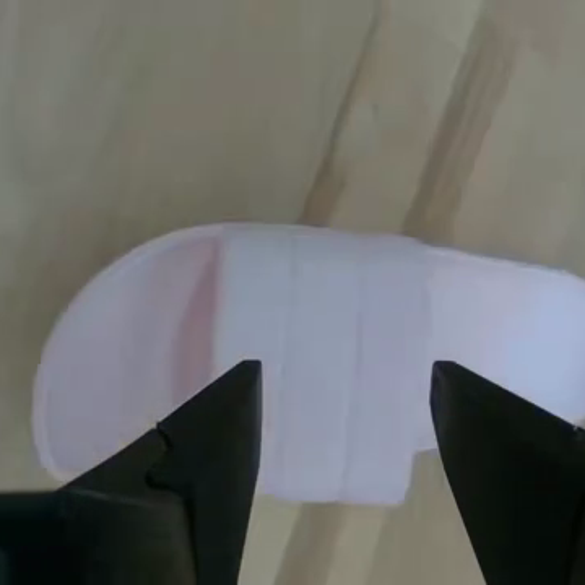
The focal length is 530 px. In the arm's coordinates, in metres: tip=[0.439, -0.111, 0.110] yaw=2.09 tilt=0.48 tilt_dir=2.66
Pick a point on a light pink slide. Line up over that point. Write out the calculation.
Light pink slide: pixel (325, 358)
Going straight down, the gripper lands at: (257, 339)
Offset right in the image ≈ 0.022 m
Offset up in the image ≈ -0.007 m
Image right, in the arm's axes = (cos(yaw), sin(yaw)) = (cos(2.09), sin(2.09)) = (-0.496, 0.868)
Image up, in the arm's axes = (-sin(yaw), cos(yaw)) = (-0.868, -0.496)
Move = offset right × image right + offset up × image up = 0.022 × (-0.496, 0.868) + (-0.007) × (-0.868, -0.496) = (-0.005, 0.023) m
Goal = tip + move = (0.439, -0.111) + (-0.005, 0.023) = (0.434, -0.088) m
Length of the move = √((-0.005)² + 0.023²) = 0.024 m
Lined up to begin with (within 0.02 m)? 0.024 ≥ 0.02, so no
